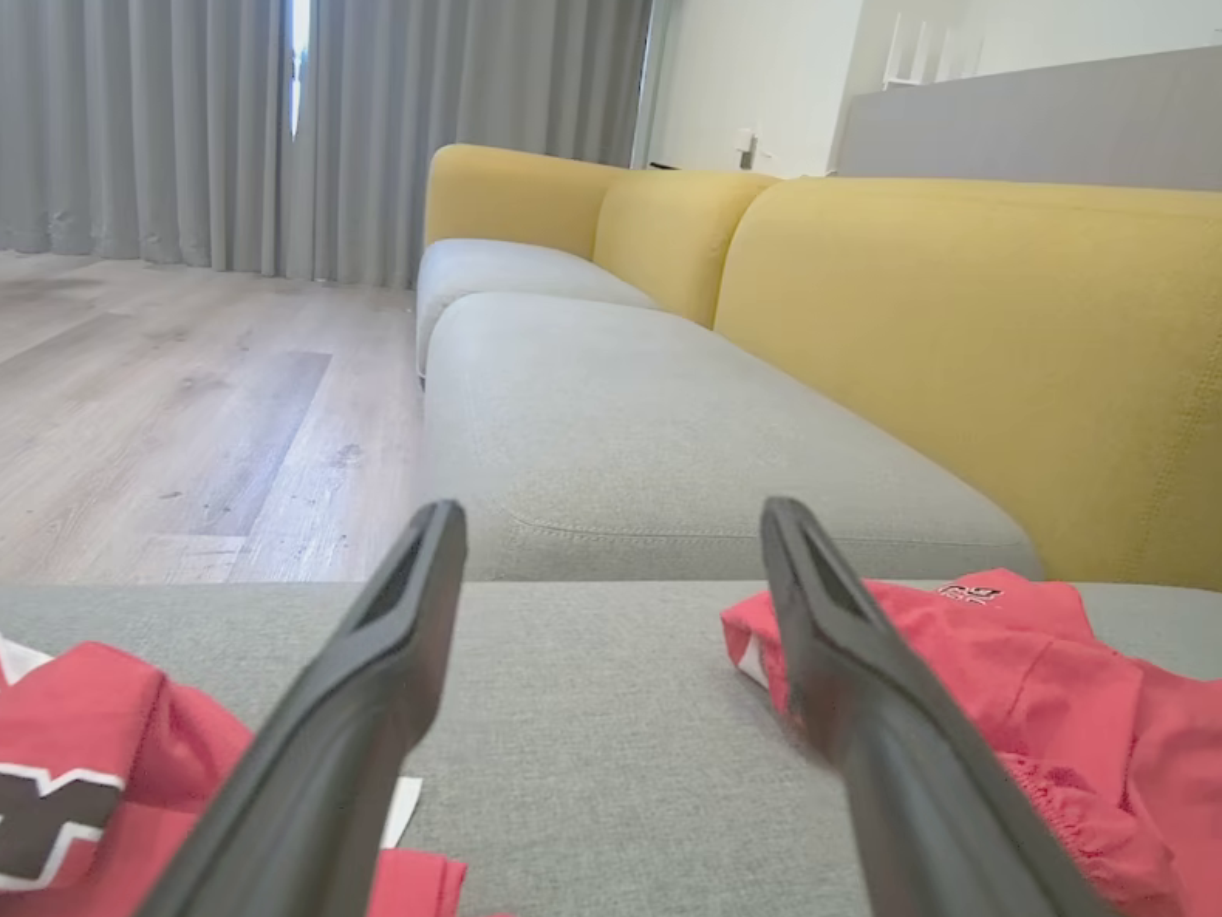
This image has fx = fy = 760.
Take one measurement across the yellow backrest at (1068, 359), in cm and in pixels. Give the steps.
Real size ~ 40.5 cm
Edge pixels: (1041, 552), (1093, 187)
Size in the image = sqrt((1093 - 1041)**2 + (552 - 187)**2) = 369 px
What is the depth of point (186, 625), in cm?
33.9
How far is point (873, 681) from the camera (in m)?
0.077
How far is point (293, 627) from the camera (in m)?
0.350
